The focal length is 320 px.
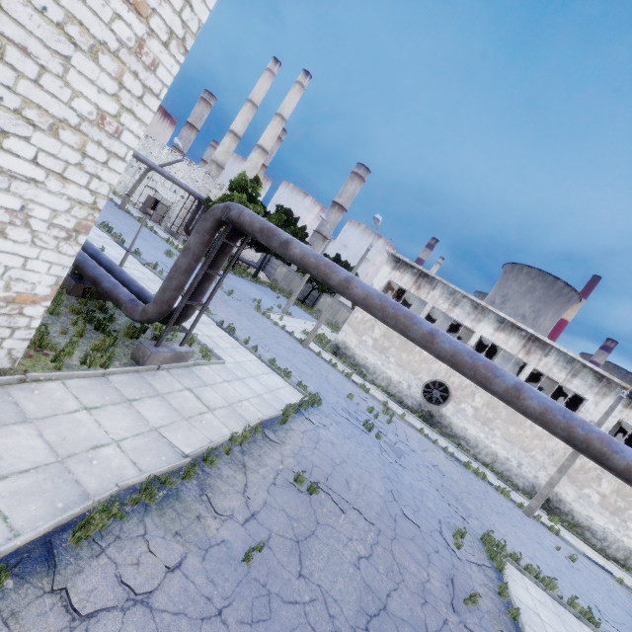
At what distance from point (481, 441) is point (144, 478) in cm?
2410

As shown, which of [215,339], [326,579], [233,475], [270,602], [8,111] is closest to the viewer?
[8,111]

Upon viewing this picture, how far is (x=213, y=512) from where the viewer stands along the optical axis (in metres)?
6.11

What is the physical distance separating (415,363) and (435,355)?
19.4 m

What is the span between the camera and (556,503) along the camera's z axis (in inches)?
851

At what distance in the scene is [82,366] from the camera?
7.59m

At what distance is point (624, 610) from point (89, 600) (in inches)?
851

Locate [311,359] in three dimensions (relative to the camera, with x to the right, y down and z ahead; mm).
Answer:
(-301, 2975, 21391)

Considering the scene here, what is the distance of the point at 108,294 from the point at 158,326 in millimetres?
2176

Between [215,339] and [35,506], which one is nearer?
[35,506]

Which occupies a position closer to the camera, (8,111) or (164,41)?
(8,111)

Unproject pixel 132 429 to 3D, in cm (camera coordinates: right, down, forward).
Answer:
(-393, 243, 678)

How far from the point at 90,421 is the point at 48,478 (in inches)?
59.8

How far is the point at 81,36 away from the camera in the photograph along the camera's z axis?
4.46 m

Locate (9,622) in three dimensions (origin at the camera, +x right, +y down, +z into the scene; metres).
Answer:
(-3.28, 3.28, 3.38)

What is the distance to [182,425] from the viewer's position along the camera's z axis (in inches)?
306

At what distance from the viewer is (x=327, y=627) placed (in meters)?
5.39

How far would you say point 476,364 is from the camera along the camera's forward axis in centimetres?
639

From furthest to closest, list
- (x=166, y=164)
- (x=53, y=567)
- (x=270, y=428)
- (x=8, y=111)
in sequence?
(x=166, y=164), (x=270, y=428), (x=8, y=111), (x=53, y=567)

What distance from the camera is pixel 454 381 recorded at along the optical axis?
24.2 meters

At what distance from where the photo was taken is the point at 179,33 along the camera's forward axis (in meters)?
5.40

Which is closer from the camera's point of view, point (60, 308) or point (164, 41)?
point (164, 41)

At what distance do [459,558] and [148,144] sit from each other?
4605 cm
